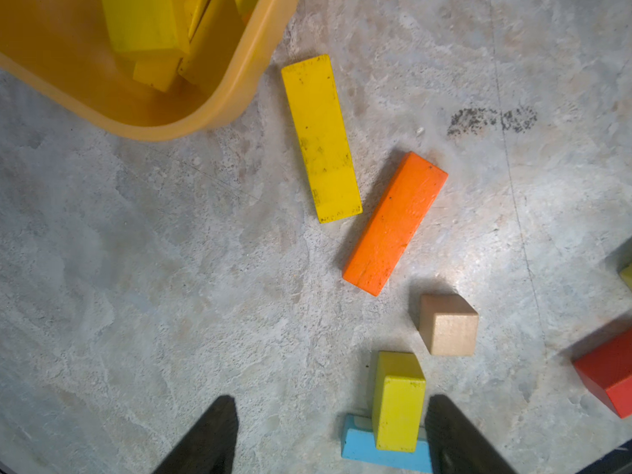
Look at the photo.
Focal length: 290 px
What's the as-the-crow-flies distance from the short yellow brick located at (397, 400) to the blue block located at (363, 446)? -> 5.7 centimetres
Using depth, how far is the point at (31, 1) from the point at (605, 127)? -> 35.2 centimetres
need distance the point at (14, 180) to the point at (5, 449) -> 22.8 centimetres
The short yellow brick located at (397, 400) closer than 30 centimetres to the lens? Return a boolean. -> True
Looking at this photo, what's the depth of the blue block located at (363, 446)? -> 21.9 centimetres
Say the depth of the point at (12, 218). -> 21.7 centimetres
How much distance lies between the point at (300, 347) and the point at (371, 207), point to point? -> 11.4 centimetres
